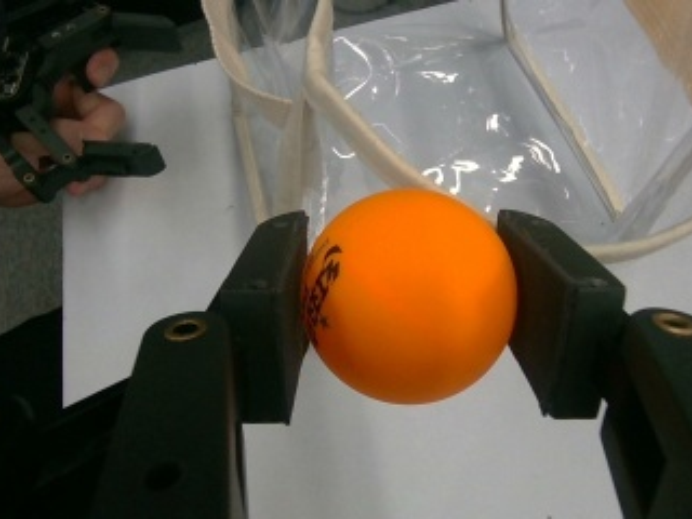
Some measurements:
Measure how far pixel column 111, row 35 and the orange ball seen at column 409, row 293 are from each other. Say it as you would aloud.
thirty-three centimetres
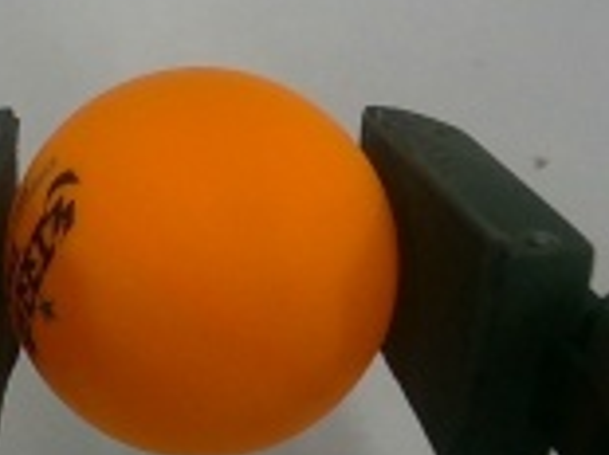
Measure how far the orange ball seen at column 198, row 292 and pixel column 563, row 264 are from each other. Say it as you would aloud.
three centimetres
